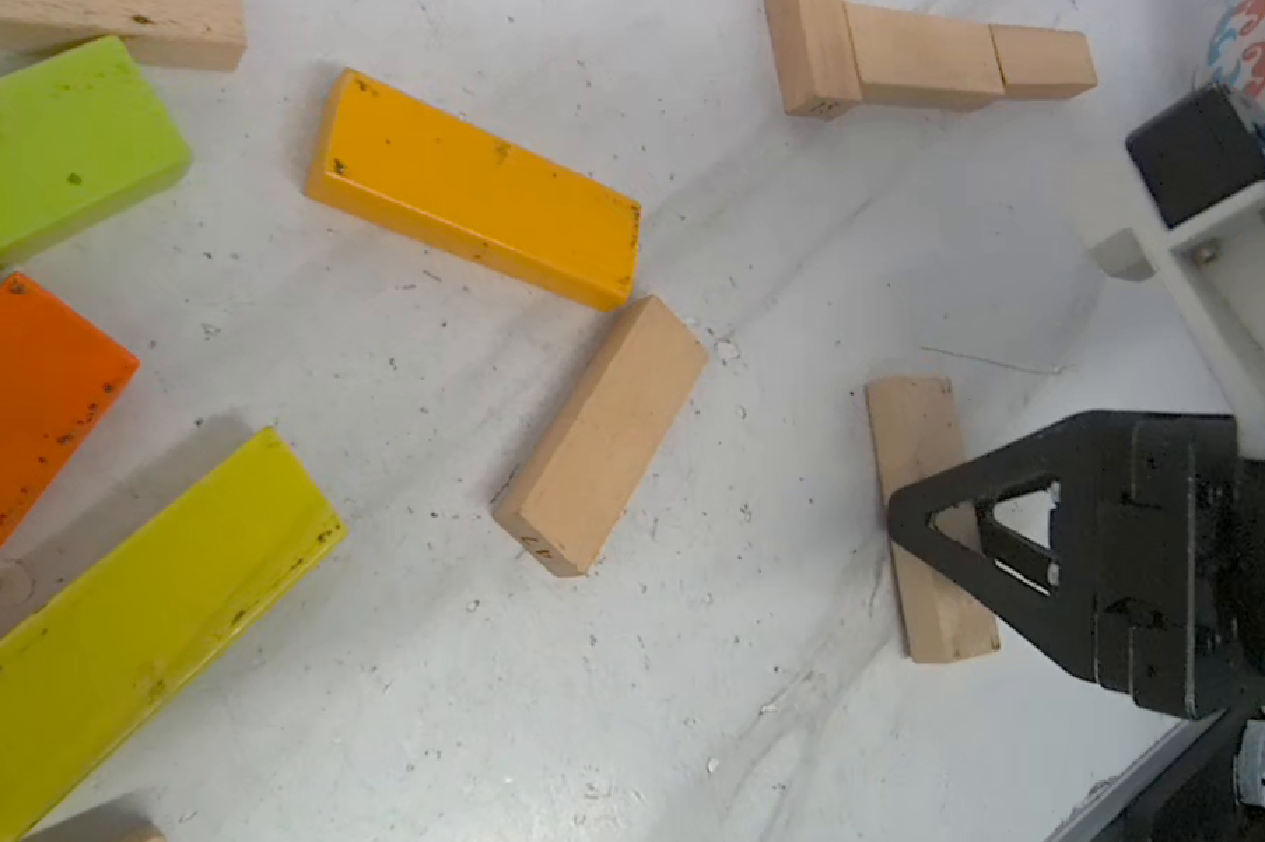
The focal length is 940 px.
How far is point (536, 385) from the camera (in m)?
0.259
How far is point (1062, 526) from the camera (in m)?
0.249
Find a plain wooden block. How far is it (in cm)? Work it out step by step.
Pixel: (589, 463)
Endpoints: (531, 555), (684, 323)
Apparent size = sqrt((684 - 531)^2 + (555 - 323)^2) = 278 px
Actual size: about 7.7 cm
Depth = focal length * actual size / apparent size = 940 * 7.7 / 278 = 26.0 cm
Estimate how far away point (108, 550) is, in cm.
19.7
